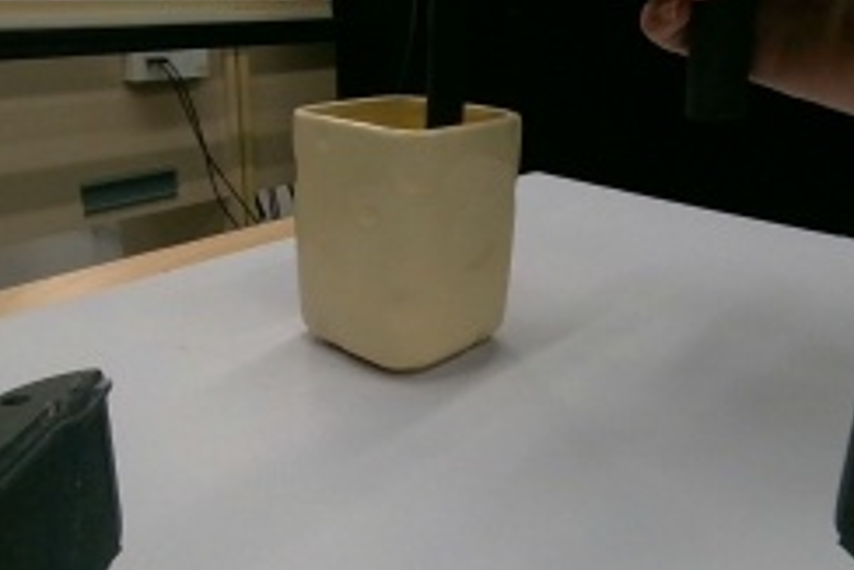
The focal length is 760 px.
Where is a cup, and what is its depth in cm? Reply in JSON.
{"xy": [407, 229], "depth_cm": 31.0}
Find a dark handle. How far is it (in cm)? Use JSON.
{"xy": [446, 26], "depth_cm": 31.7}
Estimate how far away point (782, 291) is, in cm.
45.7
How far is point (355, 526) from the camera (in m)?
0.250
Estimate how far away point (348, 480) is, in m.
0.273
